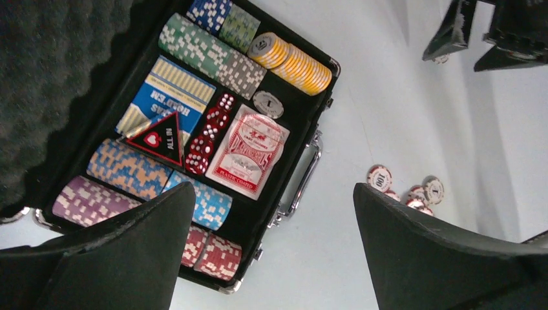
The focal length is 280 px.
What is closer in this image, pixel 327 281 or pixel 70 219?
pixel 70 219

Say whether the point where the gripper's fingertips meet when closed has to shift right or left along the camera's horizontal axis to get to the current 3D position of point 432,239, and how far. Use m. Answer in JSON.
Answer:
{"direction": "right", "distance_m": 0.045}

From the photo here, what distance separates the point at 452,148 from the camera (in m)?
0.443

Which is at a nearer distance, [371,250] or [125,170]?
[371,250]

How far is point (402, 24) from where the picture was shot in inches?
16.40

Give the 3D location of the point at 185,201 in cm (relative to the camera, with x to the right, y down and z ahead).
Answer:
(-4.4, 2.2, 13.4)

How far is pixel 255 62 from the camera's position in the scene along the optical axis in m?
0.306

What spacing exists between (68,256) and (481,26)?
2.023 feet

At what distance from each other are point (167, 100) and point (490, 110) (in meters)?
0.515

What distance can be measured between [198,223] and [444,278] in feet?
0.829

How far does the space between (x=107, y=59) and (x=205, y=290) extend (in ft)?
0.874

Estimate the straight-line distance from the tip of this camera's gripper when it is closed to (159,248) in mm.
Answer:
64

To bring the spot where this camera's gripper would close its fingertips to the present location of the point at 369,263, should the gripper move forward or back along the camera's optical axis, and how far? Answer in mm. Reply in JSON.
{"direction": "back", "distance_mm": 24}

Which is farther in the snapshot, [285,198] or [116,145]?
[285,198]

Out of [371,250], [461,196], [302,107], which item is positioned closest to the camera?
[371,250]

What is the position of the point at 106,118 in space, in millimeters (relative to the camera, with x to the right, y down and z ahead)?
(-159, -35, 259)

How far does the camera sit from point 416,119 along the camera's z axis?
421 millimetres

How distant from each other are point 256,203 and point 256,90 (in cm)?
13.3

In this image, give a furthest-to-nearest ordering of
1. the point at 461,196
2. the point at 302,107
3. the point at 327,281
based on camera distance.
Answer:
the point at 461,196 → the point at 327,281 → the point at 302,107

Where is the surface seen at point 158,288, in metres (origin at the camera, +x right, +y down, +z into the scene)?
(-0.045, 0.050, 0.104)

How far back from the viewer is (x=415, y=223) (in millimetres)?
89

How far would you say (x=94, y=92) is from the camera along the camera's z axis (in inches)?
9.97

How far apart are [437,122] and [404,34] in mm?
145

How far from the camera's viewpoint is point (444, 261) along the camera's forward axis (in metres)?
0.069

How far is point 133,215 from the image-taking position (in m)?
0.097

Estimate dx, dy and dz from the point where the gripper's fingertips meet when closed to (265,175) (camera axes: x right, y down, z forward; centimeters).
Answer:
(-1.0, 0.6, 17.1)

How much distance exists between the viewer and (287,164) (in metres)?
0.311
